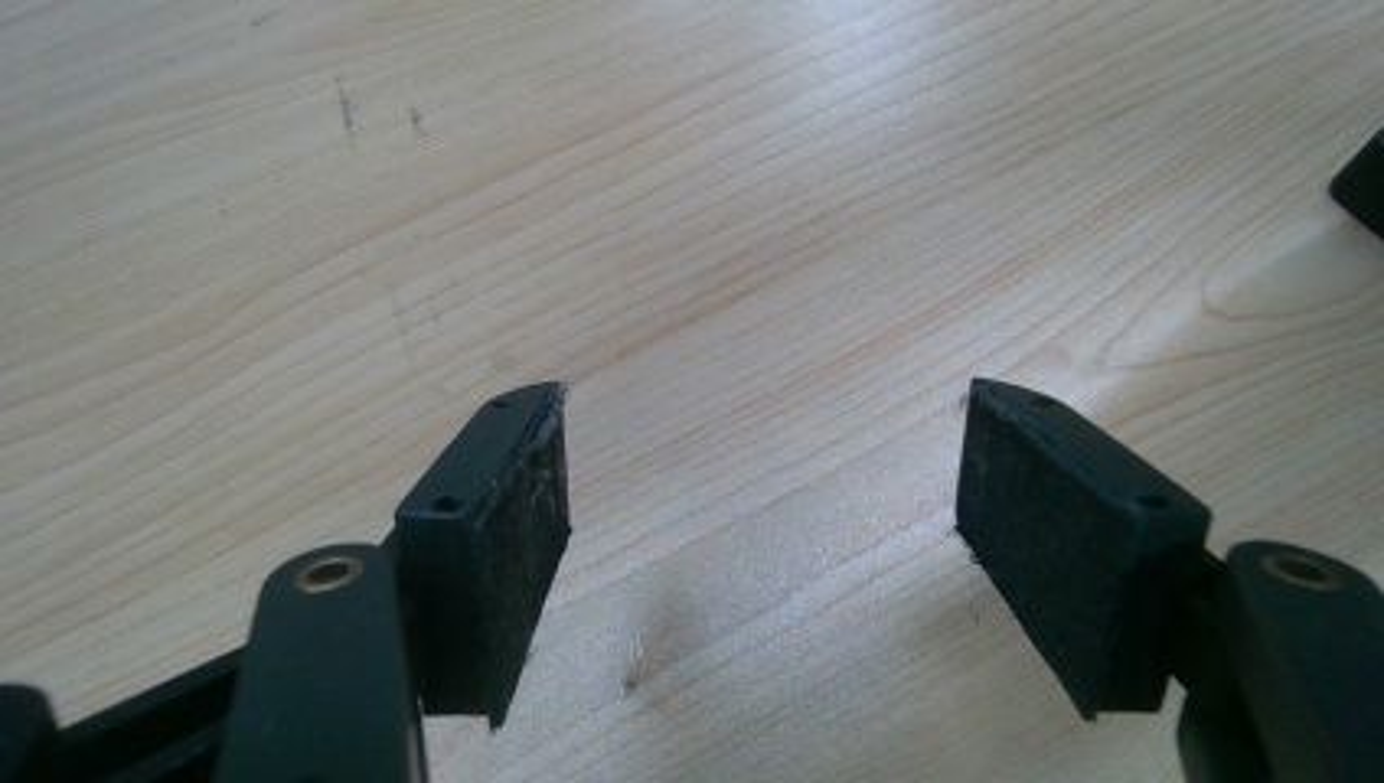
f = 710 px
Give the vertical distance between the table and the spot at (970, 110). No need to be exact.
It's 0 cm up.
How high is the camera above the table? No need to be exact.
The camera is at 14 cm.
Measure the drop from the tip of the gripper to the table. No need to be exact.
The tips are 4 cm up.
